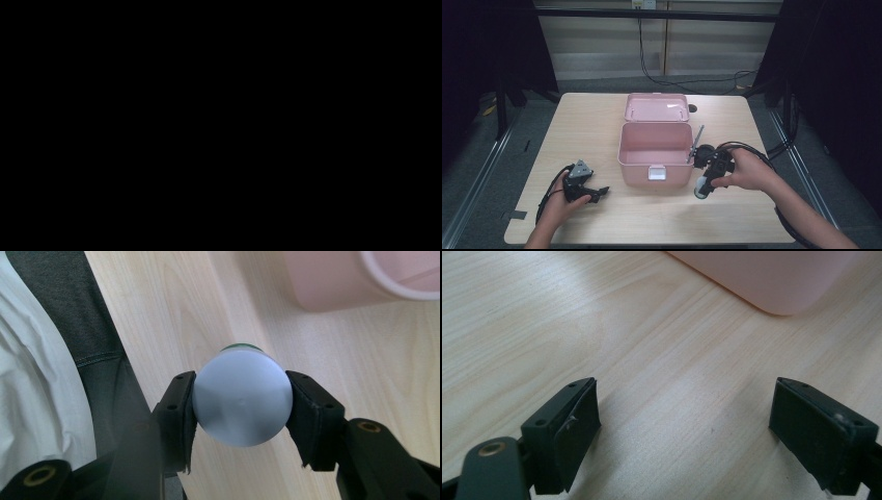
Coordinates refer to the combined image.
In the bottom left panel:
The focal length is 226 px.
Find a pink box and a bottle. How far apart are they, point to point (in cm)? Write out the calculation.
Pink box: pixel (332, 282), depth ≈ 11.1 cm
Bottle: pixel (241, 397), depth ≈ 8.7 cm
Gap across the image ≈ 7.3 cm
Depth gap = 11.1 - 8.7 = 2.4 cm
Total distance = √(gap across the image² + depth gap²) = √(7.3² + 2.4²) = 7.7 cm
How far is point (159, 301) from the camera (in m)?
0.215
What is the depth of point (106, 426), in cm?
31.2
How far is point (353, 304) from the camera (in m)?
0.116
